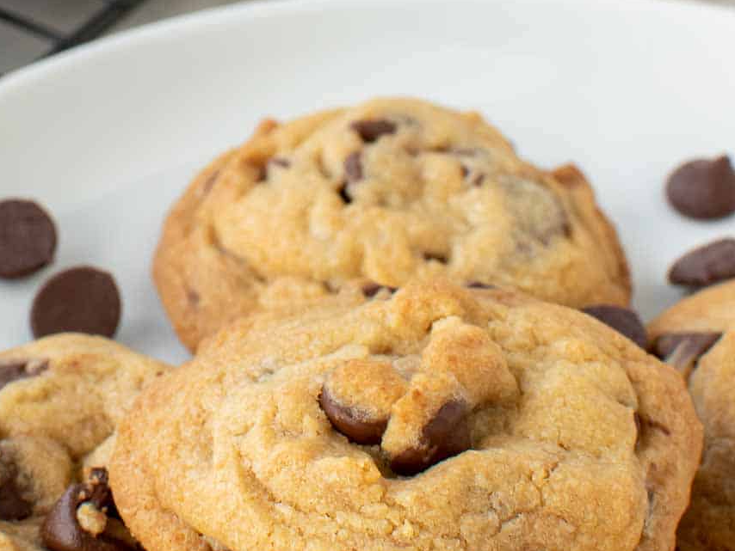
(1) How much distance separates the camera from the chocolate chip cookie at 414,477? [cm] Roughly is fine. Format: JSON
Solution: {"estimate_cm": 31}
